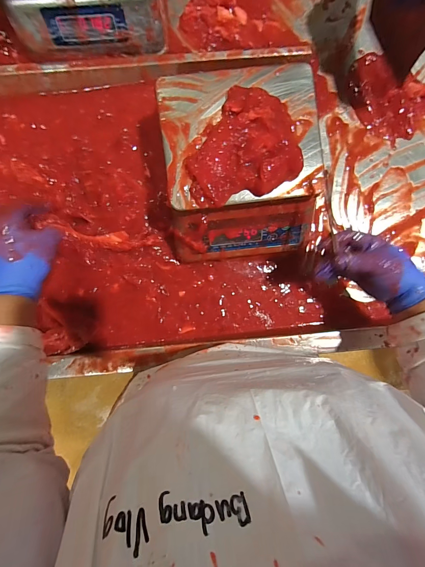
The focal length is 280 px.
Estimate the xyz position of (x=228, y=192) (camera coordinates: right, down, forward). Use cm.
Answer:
(2.2, -12.8, 40.2)

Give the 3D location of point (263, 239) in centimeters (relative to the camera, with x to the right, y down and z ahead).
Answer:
(8.6, -7.4, 48.0)

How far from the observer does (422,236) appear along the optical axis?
1.779 ft

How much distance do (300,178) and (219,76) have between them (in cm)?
18.4

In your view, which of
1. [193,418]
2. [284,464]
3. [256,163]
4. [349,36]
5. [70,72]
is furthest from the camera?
[349,36]

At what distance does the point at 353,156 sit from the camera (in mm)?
542

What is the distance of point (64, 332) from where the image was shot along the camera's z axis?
48.3 centimetres

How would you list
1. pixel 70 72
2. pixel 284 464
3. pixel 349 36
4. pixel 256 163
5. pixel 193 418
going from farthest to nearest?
pixel 349 36
pixel 70 72
pixel 256 163
pixel 193 418
pixel 284 464

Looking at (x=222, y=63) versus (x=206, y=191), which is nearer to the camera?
(x=206, y=191)

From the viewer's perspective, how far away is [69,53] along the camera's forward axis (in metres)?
0.487

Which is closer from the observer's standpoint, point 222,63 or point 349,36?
point 222,63

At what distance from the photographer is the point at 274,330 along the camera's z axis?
0.528 m

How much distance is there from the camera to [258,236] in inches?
18.78

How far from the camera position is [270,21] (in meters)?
0.521

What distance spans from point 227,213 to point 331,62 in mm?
385

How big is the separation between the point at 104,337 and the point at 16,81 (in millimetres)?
463

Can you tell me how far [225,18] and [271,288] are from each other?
49.6 cm

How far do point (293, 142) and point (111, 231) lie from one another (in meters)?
0.329

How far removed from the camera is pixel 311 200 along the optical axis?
1.462 ft

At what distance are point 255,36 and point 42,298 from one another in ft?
1.998

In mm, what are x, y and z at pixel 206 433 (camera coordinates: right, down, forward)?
(-5, 110, 208)

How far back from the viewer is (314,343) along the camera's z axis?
504mm
